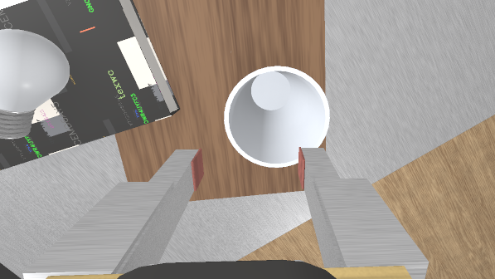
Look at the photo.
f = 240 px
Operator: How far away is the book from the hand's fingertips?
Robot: 175 millimeters
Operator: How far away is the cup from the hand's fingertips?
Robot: 104 millimeters
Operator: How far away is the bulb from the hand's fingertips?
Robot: 176 millimeters
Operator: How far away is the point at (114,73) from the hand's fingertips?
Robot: 165 millimeters
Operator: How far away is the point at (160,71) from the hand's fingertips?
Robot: 159 millimeters
